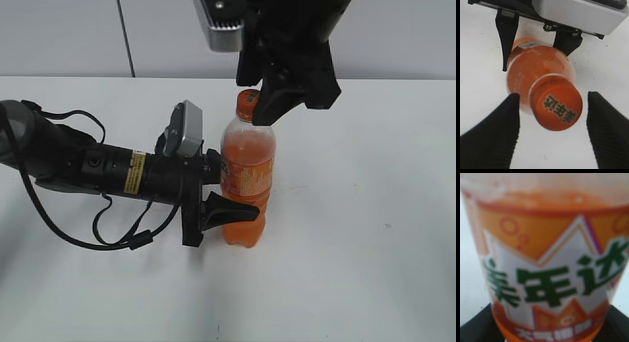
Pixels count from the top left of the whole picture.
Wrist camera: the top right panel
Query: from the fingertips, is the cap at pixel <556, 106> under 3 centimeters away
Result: Yes
